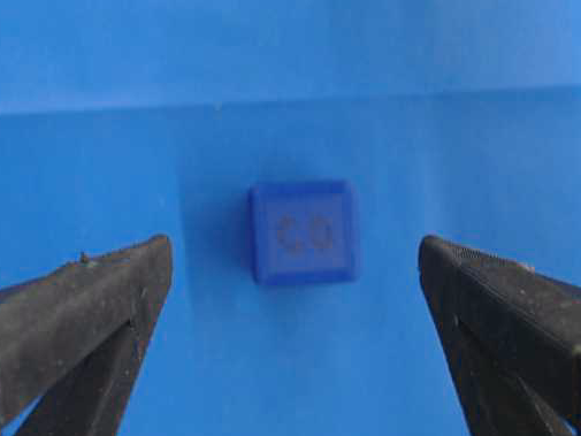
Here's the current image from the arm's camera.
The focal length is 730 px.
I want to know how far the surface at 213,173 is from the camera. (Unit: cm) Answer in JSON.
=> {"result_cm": 30.9}
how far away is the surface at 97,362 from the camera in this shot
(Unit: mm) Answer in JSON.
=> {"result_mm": 137}
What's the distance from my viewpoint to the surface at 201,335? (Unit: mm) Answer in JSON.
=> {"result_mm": 309}
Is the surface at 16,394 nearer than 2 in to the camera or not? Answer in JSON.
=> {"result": false}
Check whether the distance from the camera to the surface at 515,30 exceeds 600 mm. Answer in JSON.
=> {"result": false}
